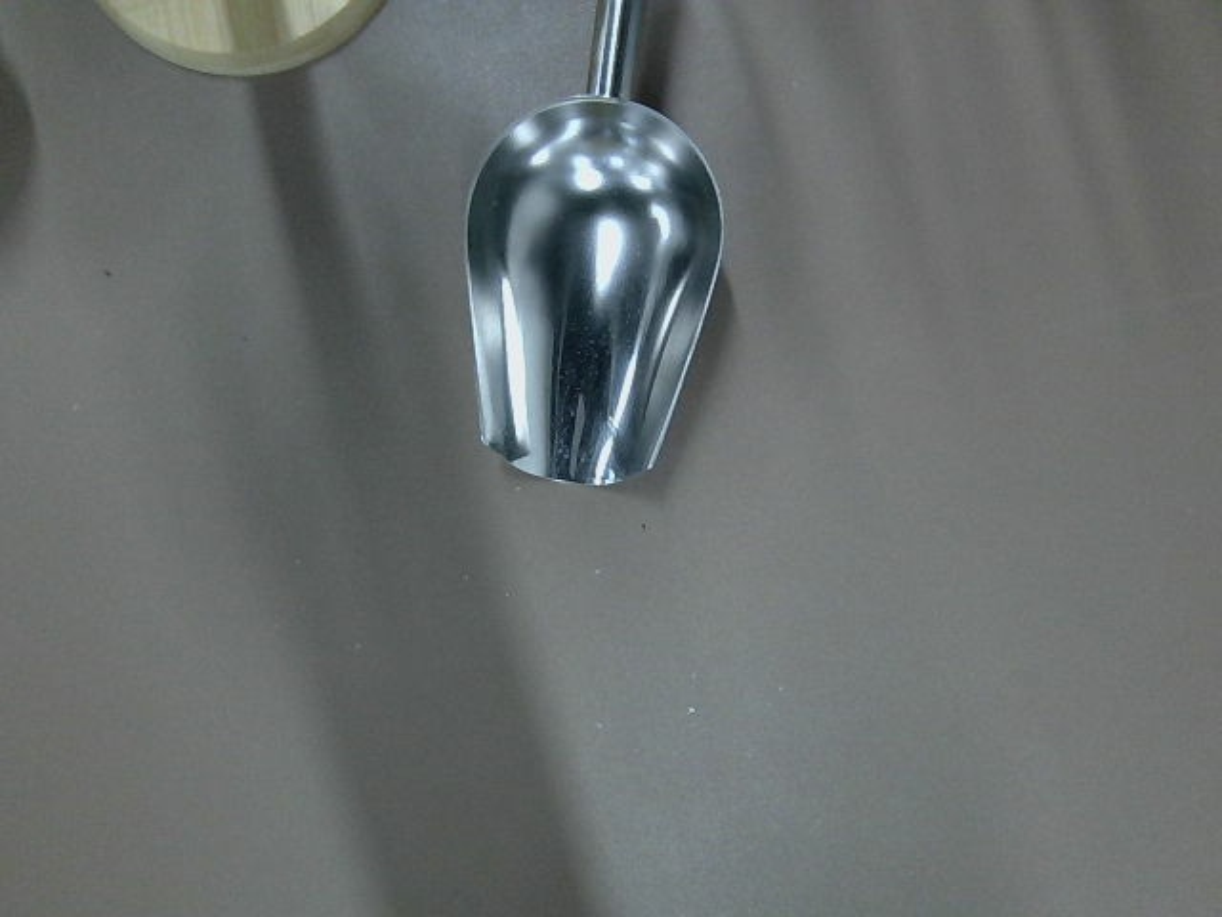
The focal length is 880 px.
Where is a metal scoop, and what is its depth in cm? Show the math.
Location: (596, 205)
Edge pixels: (594, 37), (594, 484)
Apparent span = 484 - 37 = 447 px
True span ≈ 17.4 cm
Distance = focal length × true span / apparent span = 880 × 17.4 / 447 = 34.3 cm
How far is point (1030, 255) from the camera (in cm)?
36.2
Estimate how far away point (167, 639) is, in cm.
37.3
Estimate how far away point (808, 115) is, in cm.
36.4
